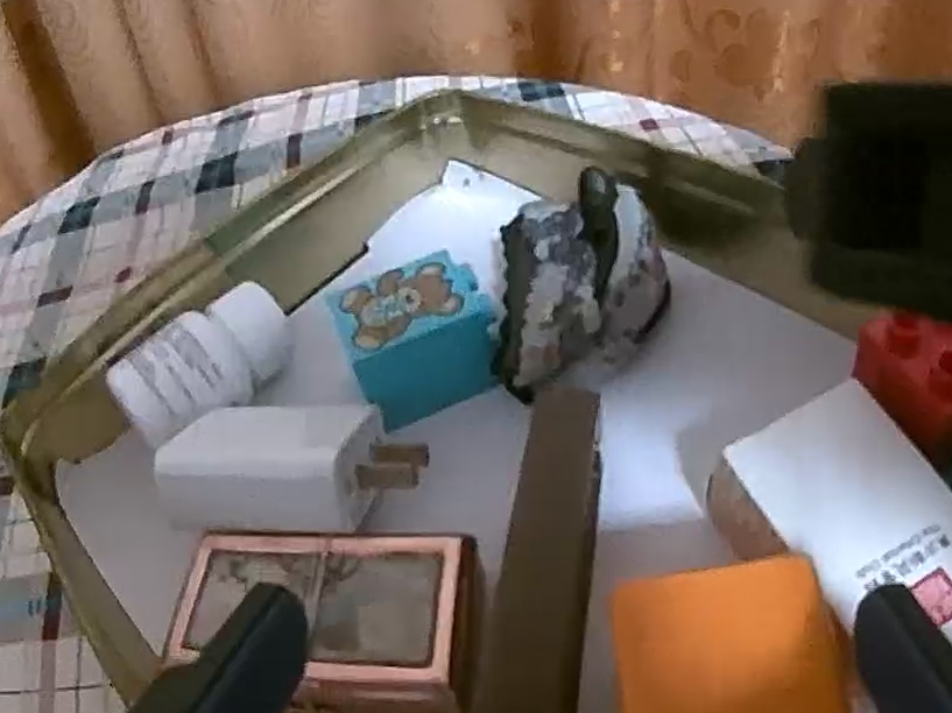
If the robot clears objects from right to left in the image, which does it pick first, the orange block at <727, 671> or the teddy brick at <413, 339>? The orange block.
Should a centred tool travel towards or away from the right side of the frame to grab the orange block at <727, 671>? Towards.
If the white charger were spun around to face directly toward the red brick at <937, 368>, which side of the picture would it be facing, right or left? Right.
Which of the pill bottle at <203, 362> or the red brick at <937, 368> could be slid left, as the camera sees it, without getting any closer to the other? The pill bottle.
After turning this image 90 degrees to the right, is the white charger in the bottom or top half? Top.
